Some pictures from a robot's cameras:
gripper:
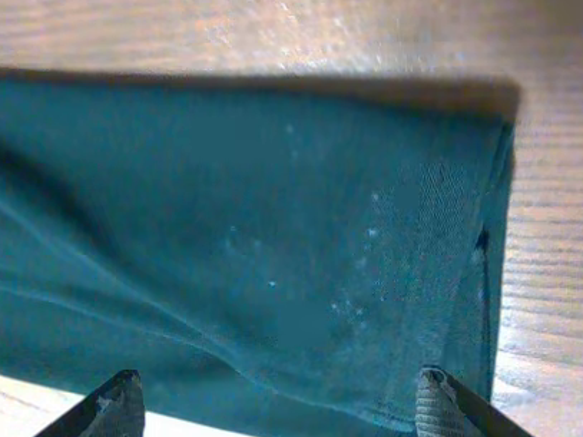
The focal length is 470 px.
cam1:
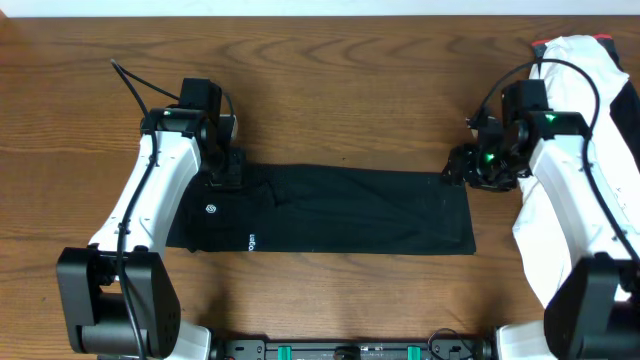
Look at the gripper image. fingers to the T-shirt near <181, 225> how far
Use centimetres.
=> 12.8 centimetres.
